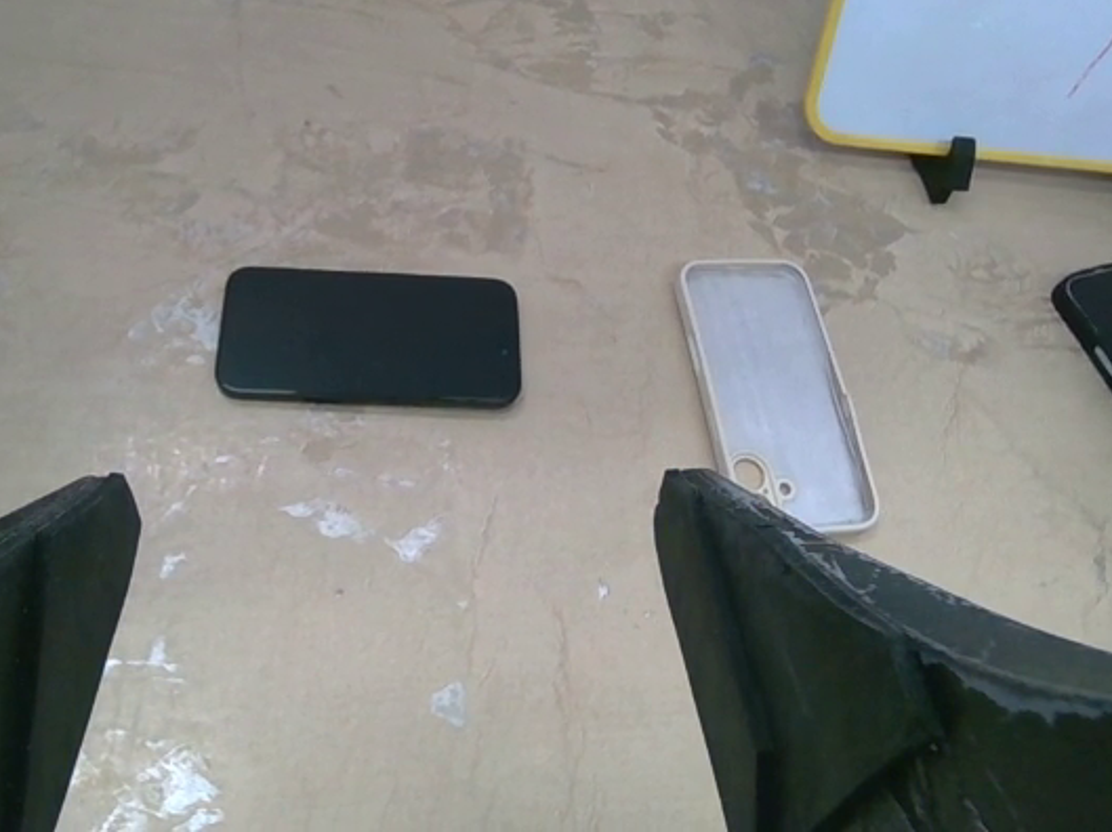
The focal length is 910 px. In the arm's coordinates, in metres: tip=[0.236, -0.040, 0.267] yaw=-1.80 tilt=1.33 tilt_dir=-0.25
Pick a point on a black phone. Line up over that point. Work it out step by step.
Black phone: at (337, 337)
Where the gripper would land: (353, 694)
Offset right in the image ≈ -0.016 m
Offset up in the image ≈ 0.161 m
Image right, in the arm's axes = (cos(yaw), sin(yaw)) = (cos(-1.80), sin(-1.80)) = (-0.227, -0.974)
Image up, in the arm's axes = (-sin(yaw), cos(yaw)) = (0.974, -0.227)
Move = offset right * image right + offset up * image up = -0.016 * (-0.227, -0.974) + 0.161 * (0.974, -0.227) = (0.160, -0.021) m
Target = tip + move = (0.236, -0.040) + (0.160, -0.021) = (0.396, -0.061) m
Distance to move = sqrt(0.160^2 + (-0.021)^2) = 0.161 m
Lined up already (within 0.02 m)? 0.161 >= 0.02, so no
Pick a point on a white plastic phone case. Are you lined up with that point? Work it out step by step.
White plastic phone case: at (757, 339)
Where the gripper would land: (353, 694)
Offset right in the image ≈ 0.204 m
Offset up in the image ≈ 0.180 m
Image right, in the arm's axes = (cos(yaw), sin(yaw)) = (cos(-1.80), sin(-1.80)) = (-0.227, -0.974)
Image up, in the arm's axes = (-sin(yaw), cos(yaw)) = (0.974, -0.227)
Move = offset right * image right + offset up * image up = 0.204 * (-0.227, -0.974) + 0.180 * (0.974, -0.227) = (0.129, -0.240) m
Target = tip + move = (0.236, -0.040) + (0.129, -0.240) = (0.365, -0.280) m
Distance to move = sqrt(0.129^2 + (-0.240)^2) = 0.272 m
Lined up (within 0.02 m)? 0.272 >= 0.02, so no
